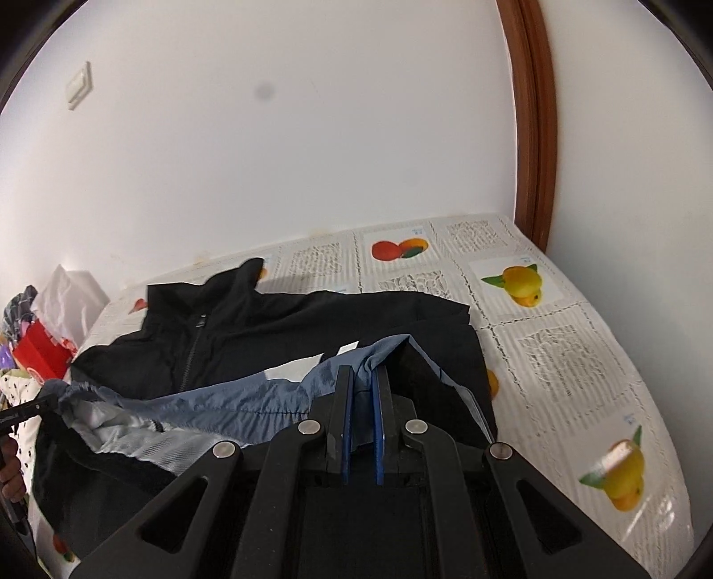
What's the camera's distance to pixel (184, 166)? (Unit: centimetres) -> approximately 36.0 cm
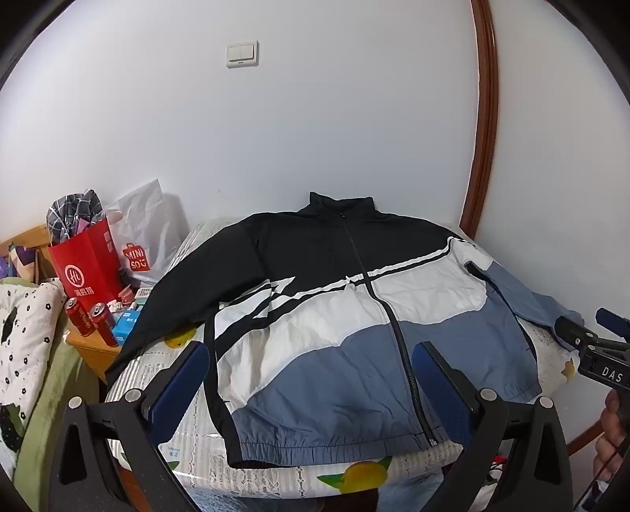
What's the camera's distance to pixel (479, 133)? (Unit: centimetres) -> approximately 59.4 cm
